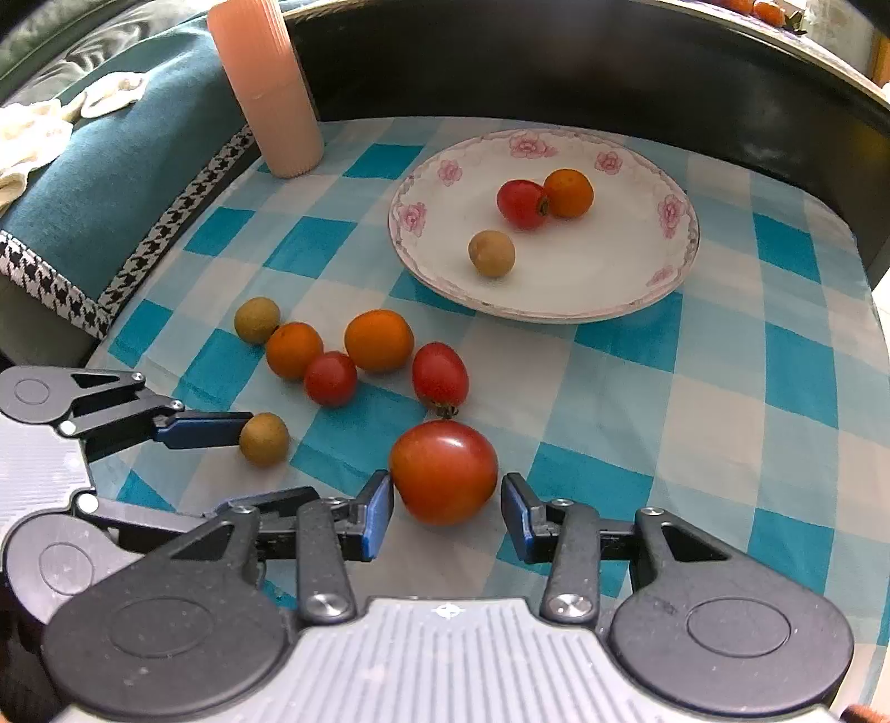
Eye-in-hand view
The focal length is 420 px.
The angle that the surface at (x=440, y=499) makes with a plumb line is 47 degrees.
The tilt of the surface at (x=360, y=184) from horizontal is 0 degrees.
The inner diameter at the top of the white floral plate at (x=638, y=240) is 0.174m.
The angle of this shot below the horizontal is 57 degrees.
